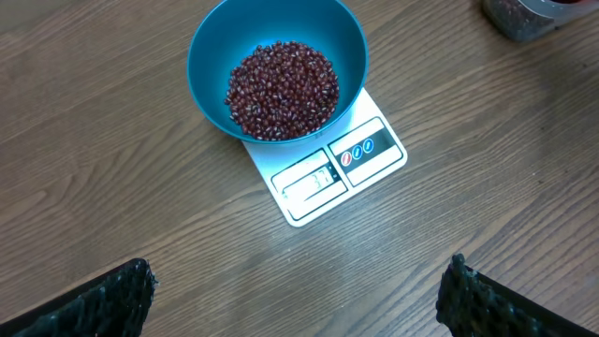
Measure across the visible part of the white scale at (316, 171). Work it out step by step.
Actual size: about 15.1 cm
Edges: (269, 187), (386, 120)
Size in the image = sqrt((386 - 269)^2 + (187 - 120)^2) = 135 px
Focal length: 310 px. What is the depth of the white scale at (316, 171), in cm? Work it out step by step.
Distance from the camera = focal length * actual size / size in the image = 310 * 15.1 / 135 = 34.7 cm
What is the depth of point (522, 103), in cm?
35.9
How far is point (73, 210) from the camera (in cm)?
36.1
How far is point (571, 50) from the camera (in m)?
0.372
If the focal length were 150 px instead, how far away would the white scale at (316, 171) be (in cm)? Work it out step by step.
Distance from the camera = focal length * actual size / size in the image = 150 * 15.1 / 135 = 16.8 cm
